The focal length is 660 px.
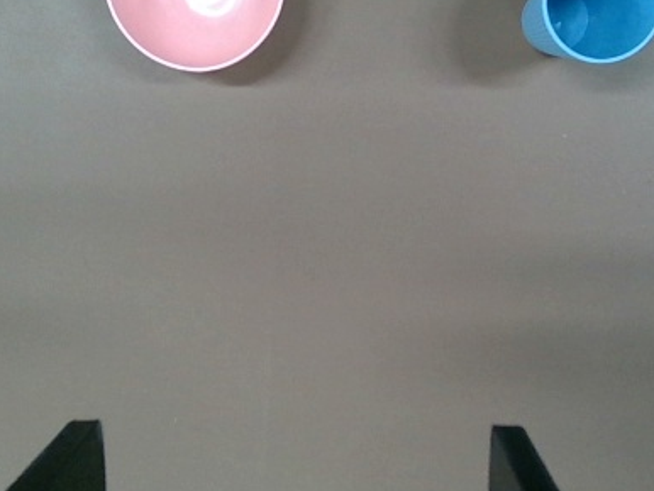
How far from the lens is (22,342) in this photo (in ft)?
1.97

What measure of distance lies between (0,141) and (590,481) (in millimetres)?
607

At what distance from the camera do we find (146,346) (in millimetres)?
595

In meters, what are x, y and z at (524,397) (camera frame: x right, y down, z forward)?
(0.178, 0.135, 0.593)

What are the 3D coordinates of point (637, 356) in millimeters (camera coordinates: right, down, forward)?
(277, 98, 581)

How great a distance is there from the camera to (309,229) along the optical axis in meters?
0.57

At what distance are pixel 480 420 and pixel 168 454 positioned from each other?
28.6 cm

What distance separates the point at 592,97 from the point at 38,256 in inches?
19.54

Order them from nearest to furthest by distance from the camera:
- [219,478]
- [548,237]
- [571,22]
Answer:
[571,22] < [548,237] < [219,478]

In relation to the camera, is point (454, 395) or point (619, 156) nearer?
point (619, 156)

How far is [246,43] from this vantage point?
50.5cm

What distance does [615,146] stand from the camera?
1.783 feet

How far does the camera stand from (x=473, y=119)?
1.782 ft

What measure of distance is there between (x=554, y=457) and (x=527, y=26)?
384 millimetres

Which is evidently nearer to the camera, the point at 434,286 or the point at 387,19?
the point at 387,19

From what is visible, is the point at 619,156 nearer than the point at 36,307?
Yes

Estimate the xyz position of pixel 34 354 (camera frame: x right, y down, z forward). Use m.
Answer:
(-0.262, 0.097, 0.602)

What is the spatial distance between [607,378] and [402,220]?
234 mm

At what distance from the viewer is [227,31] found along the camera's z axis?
0.52 m

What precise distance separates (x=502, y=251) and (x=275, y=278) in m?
0.20

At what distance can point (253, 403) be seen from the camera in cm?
60.3

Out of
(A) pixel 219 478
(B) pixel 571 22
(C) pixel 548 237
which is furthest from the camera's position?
(A) pixel 219 478

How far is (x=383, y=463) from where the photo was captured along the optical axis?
0.61 meters
